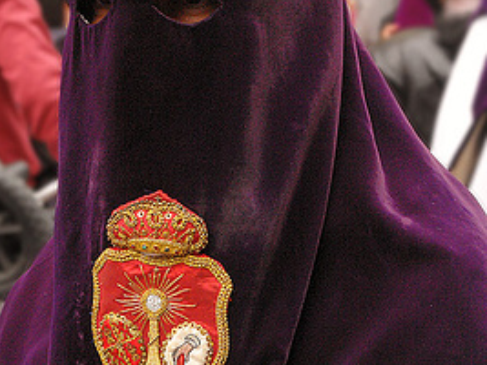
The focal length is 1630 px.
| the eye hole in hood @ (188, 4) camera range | 1.20 m |
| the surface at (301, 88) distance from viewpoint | 1.18 m |
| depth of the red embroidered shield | 1.25 m |
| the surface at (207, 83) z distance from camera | 1.19 m |
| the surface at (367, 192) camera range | 1.21 m |
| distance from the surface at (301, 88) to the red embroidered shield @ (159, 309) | 0.20 m |
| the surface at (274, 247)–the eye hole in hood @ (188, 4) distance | 0.19 m |
